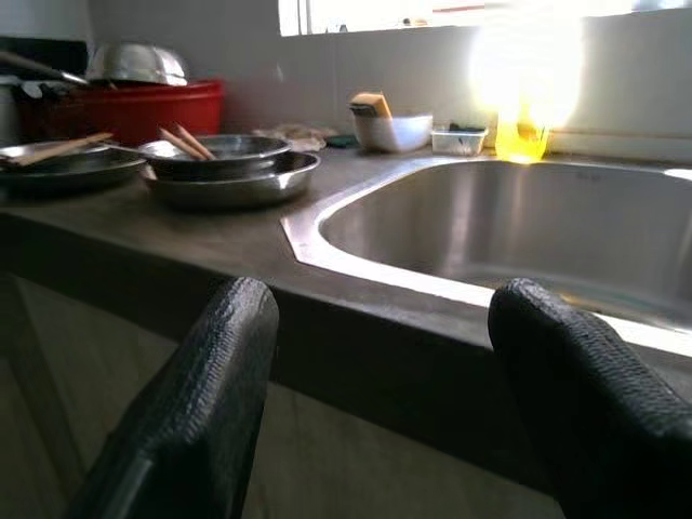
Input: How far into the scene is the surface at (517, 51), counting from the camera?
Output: 25.2 inches
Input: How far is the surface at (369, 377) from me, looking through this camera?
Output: 9.7 inches
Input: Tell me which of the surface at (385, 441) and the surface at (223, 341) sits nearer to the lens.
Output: the surface at (223, 341)
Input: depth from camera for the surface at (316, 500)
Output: 14.0 inches
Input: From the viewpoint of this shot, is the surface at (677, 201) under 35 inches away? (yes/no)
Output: yes
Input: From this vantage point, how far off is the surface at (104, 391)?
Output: 20.3 inches
